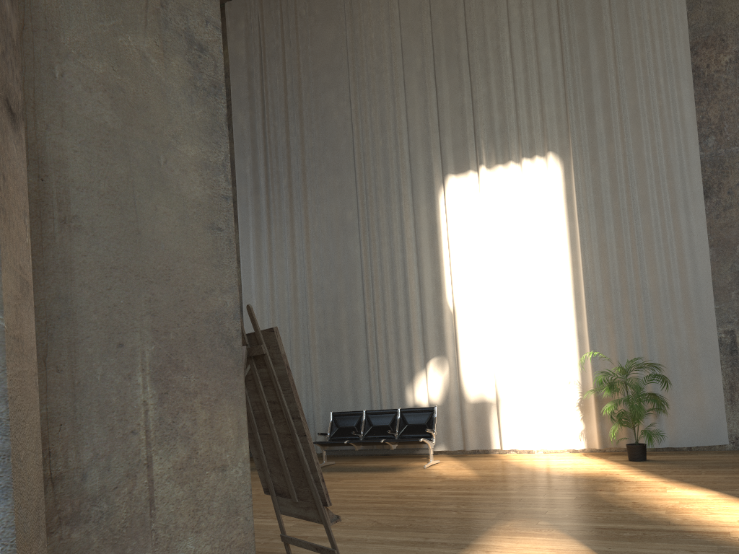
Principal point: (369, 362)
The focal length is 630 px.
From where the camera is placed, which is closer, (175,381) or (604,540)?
(175,381)

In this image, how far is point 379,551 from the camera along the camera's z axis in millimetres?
4627

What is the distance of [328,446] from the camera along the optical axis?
9.99m

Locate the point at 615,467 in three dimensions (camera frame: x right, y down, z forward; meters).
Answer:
(3.00, 1.28, 7.75)

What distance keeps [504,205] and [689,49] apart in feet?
10.2

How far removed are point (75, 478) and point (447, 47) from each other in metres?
9.89

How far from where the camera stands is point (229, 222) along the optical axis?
2888mm

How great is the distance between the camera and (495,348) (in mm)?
9645

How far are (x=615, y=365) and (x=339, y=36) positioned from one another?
7.23 meters

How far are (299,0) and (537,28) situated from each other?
14.6 ft

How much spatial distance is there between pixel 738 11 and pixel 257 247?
8132 millimetres

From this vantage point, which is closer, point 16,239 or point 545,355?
point 16,239

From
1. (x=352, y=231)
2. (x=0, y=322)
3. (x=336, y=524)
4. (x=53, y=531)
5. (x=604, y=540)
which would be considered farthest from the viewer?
(x=352, y=231)

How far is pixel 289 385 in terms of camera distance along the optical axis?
3155 millimetres

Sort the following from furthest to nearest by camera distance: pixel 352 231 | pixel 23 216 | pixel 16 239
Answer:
1. pixel 352 231
2. pixel 23 216
3. pixel 16 239

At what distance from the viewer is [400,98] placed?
1049cm

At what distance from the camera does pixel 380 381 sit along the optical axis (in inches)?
416

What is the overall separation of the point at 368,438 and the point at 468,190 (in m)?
4.16

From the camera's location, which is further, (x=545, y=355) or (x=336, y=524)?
(x=545, y=355)

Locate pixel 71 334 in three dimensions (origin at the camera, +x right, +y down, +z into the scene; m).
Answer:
(-0.99, -0.09, 2.10)

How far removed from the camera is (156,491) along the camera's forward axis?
7.79 feet

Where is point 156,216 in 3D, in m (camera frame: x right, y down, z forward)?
(-0.84, -0.57, 2.49)

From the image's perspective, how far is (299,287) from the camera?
11407mm
